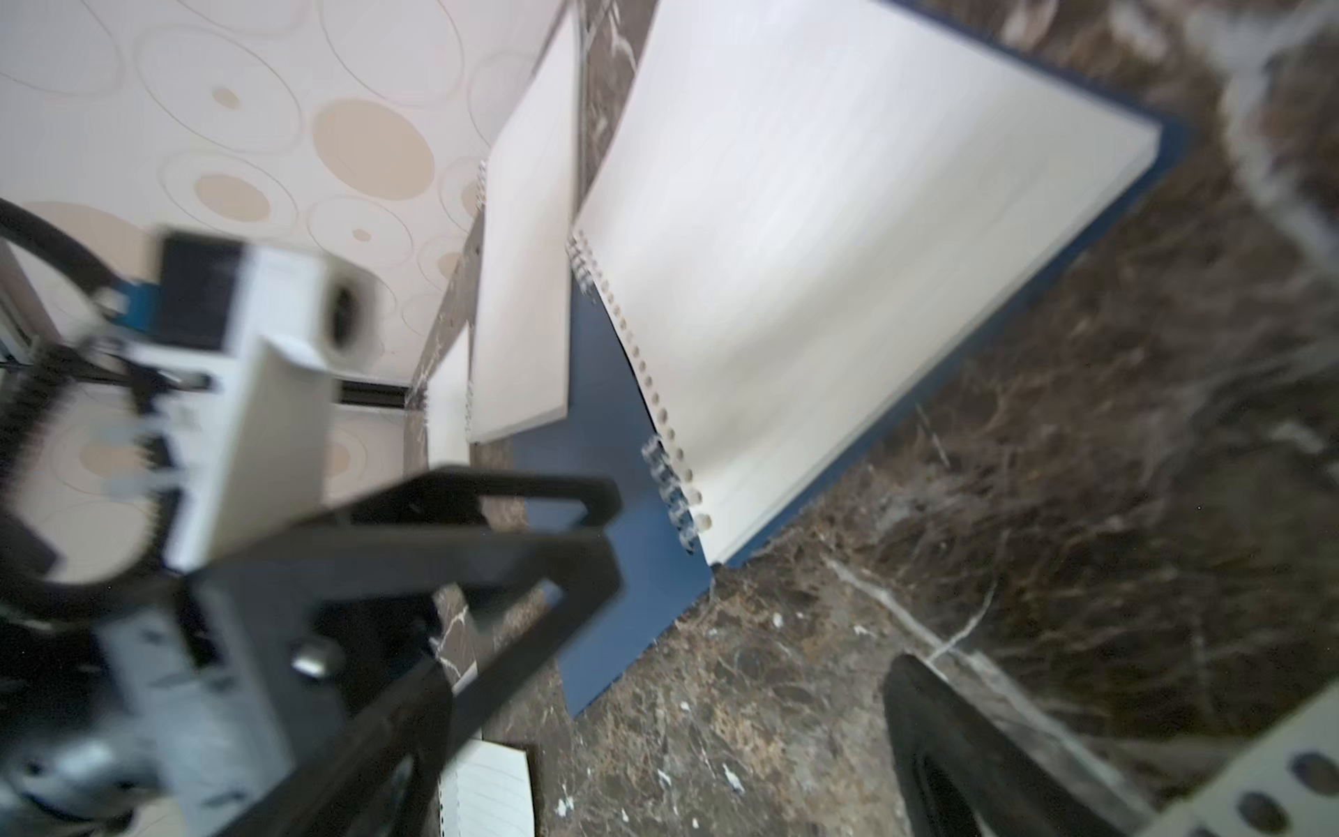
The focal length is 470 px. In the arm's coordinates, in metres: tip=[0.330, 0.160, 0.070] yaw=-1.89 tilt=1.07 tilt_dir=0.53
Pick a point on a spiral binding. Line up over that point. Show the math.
Spiral binding: at (674, 493)
Where the gripper would land: (848, 632)
Error right in the picture ~ -0.075 m
Error up in the picture ~ 0.035 m
Picture right, in the arm's axes = (cos(yaw), sin(yaw)) = (cos(-1.89), sin(-1.89)) = (-0.314, -0.949)
Picture up, in the arm's axes = (-sin(yaw), cos(yaw)) = (0.949, -0.314)
Move = error right * picture right + error up * picture up = -0.075 * (-0.314, -0.949) + 0.035 * (0.949, -0.314) = (0.057, 0.060) m
New position = tip + move = (0.330, 0.160) + (0.057, 0.060) = (0.387, 0.220) m
Length of the move = sqrt(0.057**2 + 0.060**2) = 0.083 m
Already lined up (within 0.02 m)? 0.083 >= 0.02, so no
